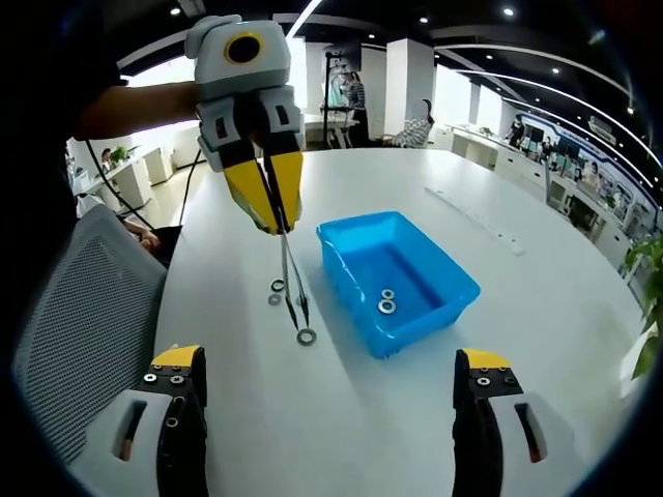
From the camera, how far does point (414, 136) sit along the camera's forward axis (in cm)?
193.6

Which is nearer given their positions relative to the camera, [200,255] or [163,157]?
[200,255]

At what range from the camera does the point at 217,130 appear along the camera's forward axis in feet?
0.389

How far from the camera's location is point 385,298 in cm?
23.6

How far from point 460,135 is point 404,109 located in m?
1.440

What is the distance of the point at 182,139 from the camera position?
3094 millimetres

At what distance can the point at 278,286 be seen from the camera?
0.256m

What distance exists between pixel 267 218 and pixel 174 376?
0.304ft

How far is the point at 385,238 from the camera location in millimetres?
311

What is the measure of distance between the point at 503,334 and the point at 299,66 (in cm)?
447.0

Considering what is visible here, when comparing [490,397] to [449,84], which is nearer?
[490,397]

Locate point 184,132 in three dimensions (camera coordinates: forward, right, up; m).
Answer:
(3.026, -2.856, 2.339)

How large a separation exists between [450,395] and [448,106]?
5.416 m

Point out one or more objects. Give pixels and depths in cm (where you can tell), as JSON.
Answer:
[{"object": "tweezers", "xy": [287, 269]}, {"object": "container", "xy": [430, 300], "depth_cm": 23.5}]

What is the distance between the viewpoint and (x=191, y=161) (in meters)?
3.409

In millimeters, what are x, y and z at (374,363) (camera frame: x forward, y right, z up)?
(181, 38, -102)

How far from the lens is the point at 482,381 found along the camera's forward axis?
6.3 centimetres

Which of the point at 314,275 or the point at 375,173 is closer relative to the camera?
the point at 314,275
